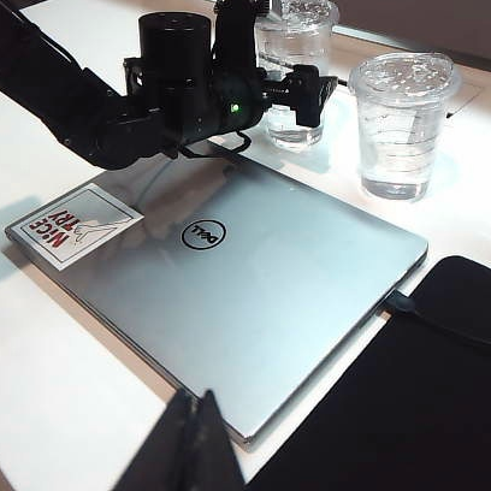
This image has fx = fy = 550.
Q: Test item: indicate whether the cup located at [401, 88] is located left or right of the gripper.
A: right
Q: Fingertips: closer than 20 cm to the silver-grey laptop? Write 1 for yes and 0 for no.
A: 0
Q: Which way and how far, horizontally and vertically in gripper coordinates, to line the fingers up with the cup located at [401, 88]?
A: 13.2 cm right and 8.2 cm down
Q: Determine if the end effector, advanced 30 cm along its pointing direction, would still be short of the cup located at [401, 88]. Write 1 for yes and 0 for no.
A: 1
